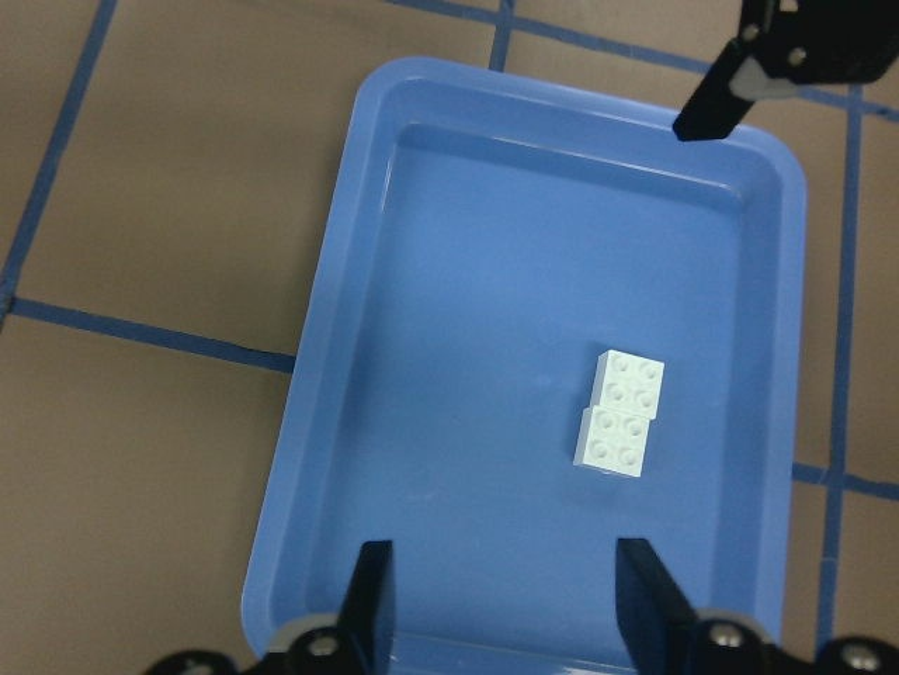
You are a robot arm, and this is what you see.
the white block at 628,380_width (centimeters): 3.8
